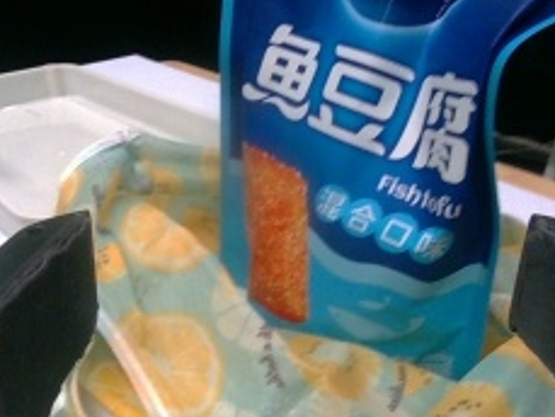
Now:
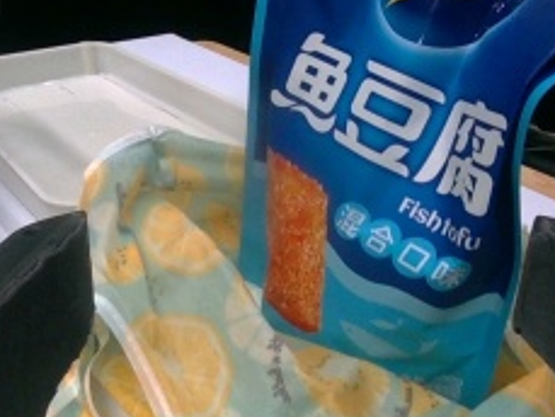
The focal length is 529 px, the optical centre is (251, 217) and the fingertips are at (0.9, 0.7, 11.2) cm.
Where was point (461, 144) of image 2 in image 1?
[433, 117]
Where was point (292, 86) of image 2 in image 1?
[263, 79]
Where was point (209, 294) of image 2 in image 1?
[194, 289]
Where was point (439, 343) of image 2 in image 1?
[427, 318]
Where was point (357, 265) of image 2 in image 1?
[341, 247]
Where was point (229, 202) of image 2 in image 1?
[206, 205]
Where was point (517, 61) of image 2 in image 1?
[480, 32]
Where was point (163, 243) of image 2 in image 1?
[144, 242]
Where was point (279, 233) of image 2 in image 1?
[260, 226]
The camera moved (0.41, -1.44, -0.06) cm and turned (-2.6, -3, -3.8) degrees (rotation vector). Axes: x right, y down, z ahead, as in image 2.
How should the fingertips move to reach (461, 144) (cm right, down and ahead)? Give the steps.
Same point in image 1: (433, 117)
Lens distortion: small
Without the rotation = (433, 117) rotated by (2.6, 3, 3.8) degrees = (474, 103)
Shift in y = 103 - 144 = -41 px
Pixels from centre = 103 - 217 = -114 px
Depth = (focal length * move down - pixels from centre * move ahead) / shift = (529 * (-1.44) - (-114) * (-0.06)) / (-41) = (-761.76 - 6.84) / (-41) = -768.6 / (-41) = 18.7 cm
Right of the camera = (x - centre x) * depth / focal length = (461 - 251) * 18.7 / 529 = 7.4 cm
Down from the camera = (y - centre y) * depth / focal length = (144 - 217) * 18.7 / 529 = -2.6 cm
From the fingertips = (right, down, depth) - fingertips = (7.4, -2.6, 18.7) - (0.9, 0.7, 11.2) = (6.5, -3.3, 7.5) cm
Between the fingers? no
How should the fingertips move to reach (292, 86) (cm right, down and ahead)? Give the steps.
Same point in image 1: (263, 79)
Lens distortion: small
Without the rotation = (263, 79) rotated by (2.6, 3, 3.8) degrees = (301, 55)
Shift in y = 55 - 86 = -31 px
Pixels from centre = 55 - 217 = -162 px
Depth = (focal length * move down - pixels from centre * move ahead) / shift = (529 * (-1.44) - (-162) * (-0.06)) / (-31) = (-761.76 - 9.72) / (-31) = -771.48 / (-31) = 24.9 cm
Right of the camera = (x - centre x) * depth / focal length = (292 - 251) * 24.9 / 529 = 1.9 cm
Down from the camera = (y - centre y) * depth / focal length = (86 - 217) * 24.9 / 529 = -6.2 cm
From the fingertips = (right, down, depth) - fingertips = (1.9, -6.2, 24.9) - (0.9, 0.7, 11.2) = (1.0, -6.9, 13.7) cm
Between the fingers? no
